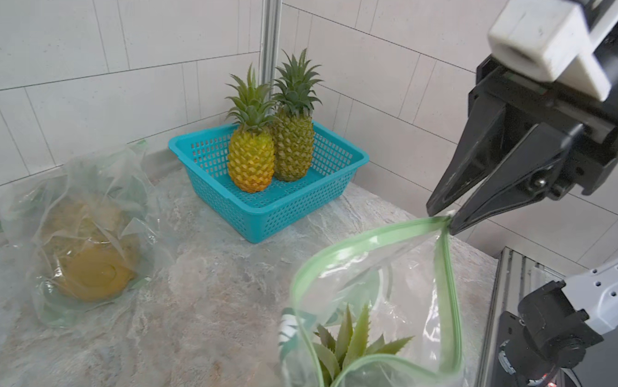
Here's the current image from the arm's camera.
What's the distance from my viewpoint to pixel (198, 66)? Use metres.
Depth: 0.706 metres.

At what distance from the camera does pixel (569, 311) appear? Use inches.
14.4 inches or so.

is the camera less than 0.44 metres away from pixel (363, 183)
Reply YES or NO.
NO

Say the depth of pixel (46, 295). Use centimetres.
42.0 centimetres.

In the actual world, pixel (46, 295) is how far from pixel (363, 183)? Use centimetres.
About 67.6 centimetres, straight-line.

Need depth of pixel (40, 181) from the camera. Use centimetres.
Around 53.8 centimetres.

